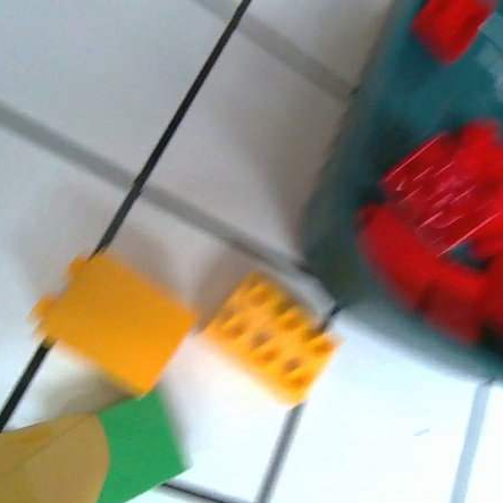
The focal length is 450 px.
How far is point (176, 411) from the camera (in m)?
0.174
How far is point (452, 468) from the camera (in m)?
0.226
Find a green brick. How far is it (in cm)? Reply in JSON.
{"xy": [135, 449], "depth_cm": 15.3}
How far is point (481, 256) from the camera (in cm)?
24.3
